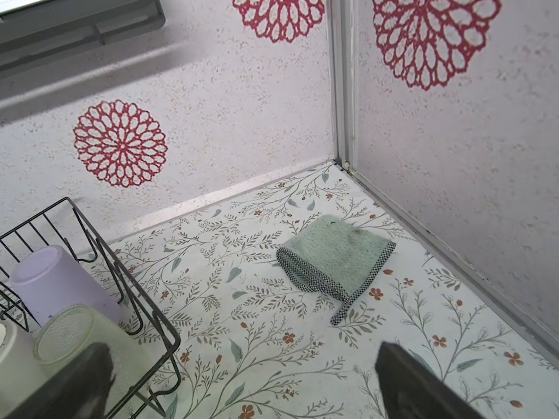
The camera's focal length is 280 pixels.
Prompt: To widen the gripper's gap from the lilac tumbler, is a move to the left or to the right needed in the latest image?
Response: right

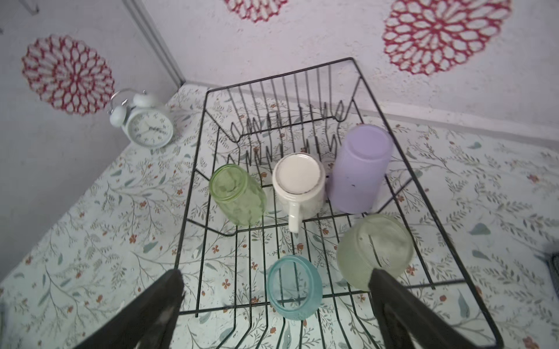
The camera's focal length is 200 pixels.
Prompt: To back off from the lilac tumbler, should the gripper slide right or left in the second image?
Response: left

